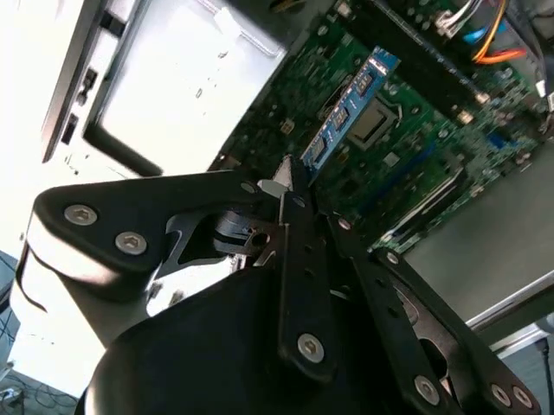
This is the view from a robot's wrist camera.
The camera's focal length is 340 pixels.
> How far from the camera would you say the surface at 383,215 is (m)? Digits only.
0.35
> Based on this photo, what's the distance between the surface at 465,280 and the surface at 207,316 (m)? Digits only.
0.33
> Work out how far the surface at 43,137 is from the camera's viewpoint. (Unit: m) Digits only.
0.22
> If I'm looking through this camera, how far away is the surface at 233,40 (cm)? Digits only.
19
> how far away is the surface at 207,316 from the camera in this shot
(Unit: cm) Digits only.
7
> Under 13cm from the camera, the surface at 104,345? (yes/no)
yes
